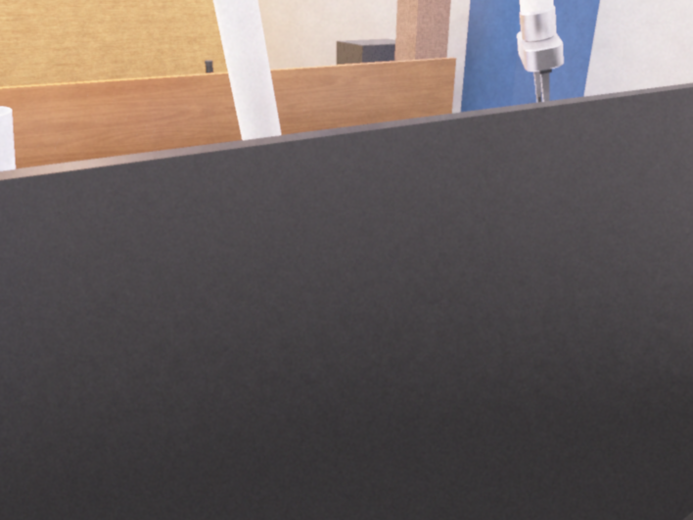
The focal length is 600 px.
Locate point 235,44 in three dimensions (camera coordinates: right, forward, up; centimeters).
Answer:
(-11.9, 64.1, 23.1)

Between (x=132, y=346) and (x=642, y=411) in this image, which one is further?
(x=642, y=411)

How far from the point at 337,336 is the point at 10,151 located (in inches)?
17.52

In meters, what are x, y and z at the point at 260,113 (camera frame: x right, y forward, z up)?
(-0.097, 0.679, 0.167)

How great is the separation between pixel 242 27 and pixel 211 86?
0.895m

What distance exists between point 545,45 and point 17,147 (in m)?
1.100

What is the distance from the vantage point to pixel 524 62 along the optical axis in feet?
2.926

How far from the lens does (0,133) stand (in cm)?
66.5

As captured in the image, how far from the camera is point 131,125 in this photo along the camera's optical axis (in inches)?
55.68

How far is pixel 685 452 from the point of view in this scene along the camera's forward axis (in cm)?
115.0

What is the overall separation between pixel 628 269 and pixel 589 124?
247 mm

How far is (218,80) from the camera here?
4.868 ft

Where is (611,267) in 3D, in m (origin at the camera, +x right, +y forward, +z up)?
(0.338, 0.754, -0.010)

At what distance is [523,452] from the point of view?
0.805 metres

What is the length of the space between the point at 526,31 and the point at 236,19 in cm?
47.3

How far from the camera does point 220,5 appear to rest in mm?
625

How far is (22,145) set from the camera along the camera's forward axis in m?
1.309

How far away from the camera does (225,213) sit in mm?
438

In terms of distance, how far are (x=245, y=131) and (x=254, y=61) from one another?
0.082m
